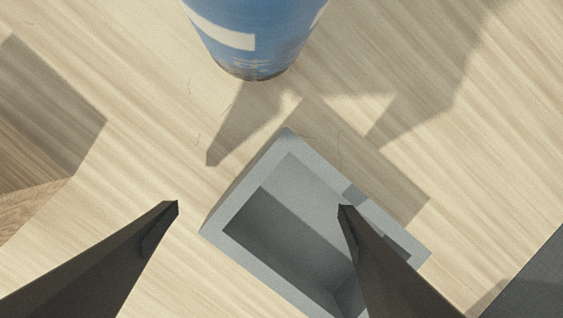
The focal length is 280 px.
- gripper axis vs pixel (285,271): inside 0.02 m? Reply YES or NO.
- NO
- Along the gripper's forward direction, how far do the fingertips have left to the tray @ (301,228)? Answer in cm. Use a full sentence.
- Projected onto the approach axis, the distance from the fingertips to the tray @ (301,228) comes to 2.7 cm.
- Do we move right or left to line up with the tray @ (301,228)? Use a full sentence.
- To reach the tray @ (301,228), the hand has to go right.
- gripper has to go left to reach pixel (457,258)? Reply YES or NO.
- NO
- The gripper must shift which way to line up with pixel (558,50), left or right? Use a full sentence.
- From the hand's current position, pixel (558,50) is to the right.
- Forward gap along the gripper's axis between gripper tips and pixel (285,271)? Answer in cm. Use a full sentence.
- Along where the gripper points, the separation between its tips and pixel (285,271) is 0.5 cm.
